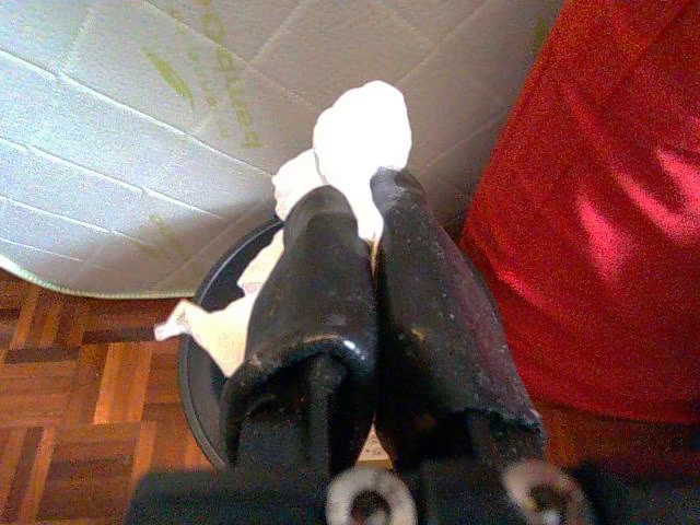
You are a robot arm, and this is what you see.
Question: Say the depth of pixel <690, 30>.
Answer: Maybe 0.193 meters.

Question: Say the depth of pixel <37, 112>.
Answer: Maybe 0.378 meters.

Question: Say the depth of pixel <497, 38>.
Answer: Maybe 0.330 meters.

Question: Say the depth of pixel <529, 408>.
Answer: Maybe 0.066 meters.

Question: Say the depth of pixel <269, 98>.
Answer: Maybe 0.374 meters.

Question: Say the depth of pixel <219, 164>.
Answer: Maybe 0.446 meters.

